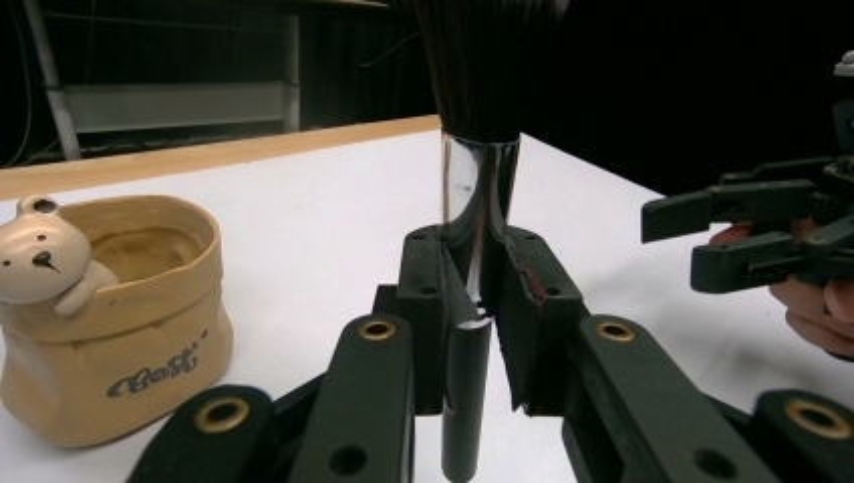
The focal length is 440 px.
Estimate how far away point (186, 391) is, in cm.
19.2
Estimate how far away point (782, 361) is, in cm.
30.5
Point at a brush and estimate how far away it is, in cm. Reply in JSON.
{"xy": [474, 190], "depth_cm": 8.6}
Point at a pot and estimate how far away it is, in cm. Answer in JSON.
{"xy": [121, 323], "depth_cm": 15.4}
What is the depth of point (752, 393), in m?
0.27
